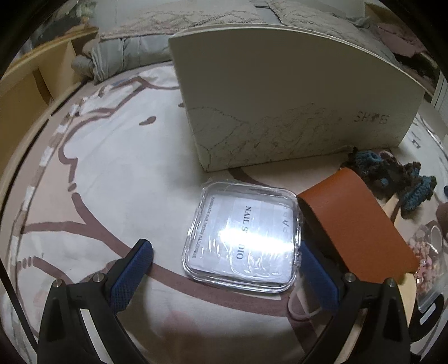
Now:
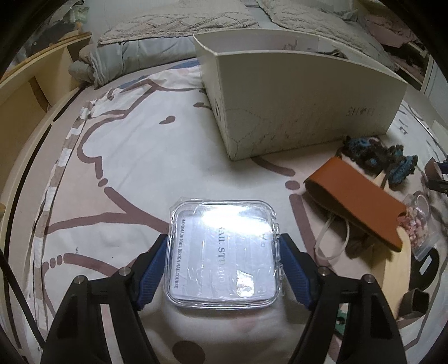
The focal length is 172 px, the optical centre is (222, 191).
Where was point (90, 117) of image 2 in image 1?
[78, 114]
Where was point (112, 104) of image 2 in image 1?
[101, 101]
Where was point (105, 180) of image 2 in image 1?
[75, 185]
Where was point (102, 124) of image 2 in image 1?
[87, 122]
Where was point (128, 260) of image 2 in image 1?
[82, 275]
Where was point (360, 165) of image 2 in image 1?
[368, 185]
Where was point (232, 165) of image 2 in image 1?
[204, 178]
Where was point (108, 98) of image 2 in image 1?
[99, 95]
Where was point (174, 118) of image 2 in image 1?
[154, 118]
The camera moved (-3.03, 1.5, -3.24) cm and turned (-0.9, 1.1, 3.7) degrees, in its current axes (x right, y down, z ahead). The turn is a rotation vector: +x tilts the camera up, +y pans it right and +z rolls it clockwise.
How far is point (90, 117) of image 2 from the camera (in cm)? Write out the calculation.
In image 1: (78, 114)
Lens distortion: too large to triangulate
Depth by eye ≈ 25.1 cm
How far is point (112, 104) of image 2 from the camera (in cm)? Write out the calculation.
In image 1: (101, 101)
Lens distortion: too large to triangulate
Depth by eye ≈ 27.3 cm
